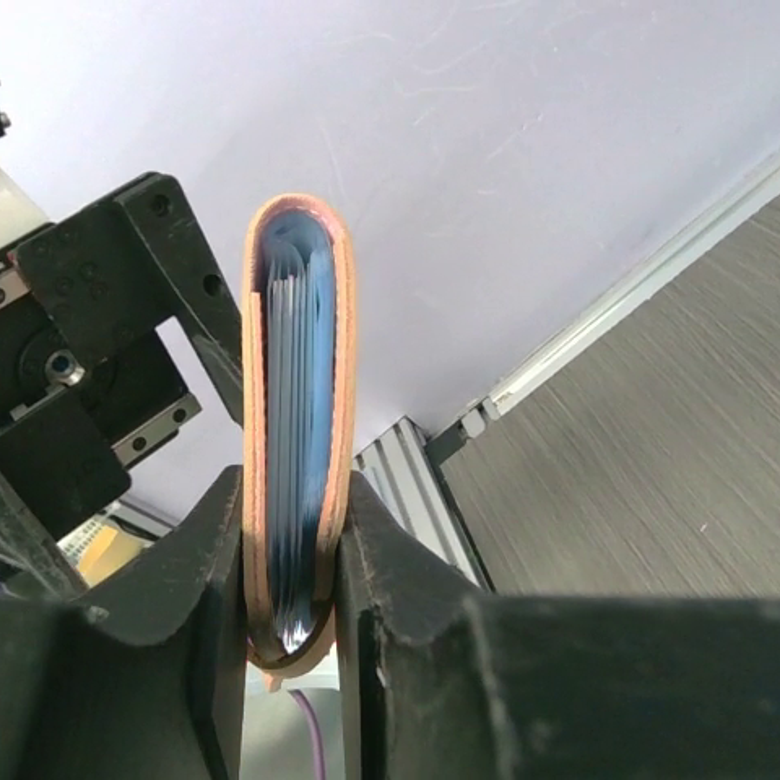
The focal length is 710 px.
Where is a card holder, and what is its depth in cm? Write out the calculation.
Location: (294, 374)
Opposite edges: (299, 194), (299, 673)
Apparent size = 673 − 194 = 479 px
Actual size ≈ 8.9 cm
Depth = focal length × actual size / apparent size = 710 × 8.9 / 479 = 13.2 cm
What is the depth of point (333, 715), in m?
0.661
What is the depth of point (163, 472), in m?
0.813
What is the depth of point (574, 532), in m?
0.583
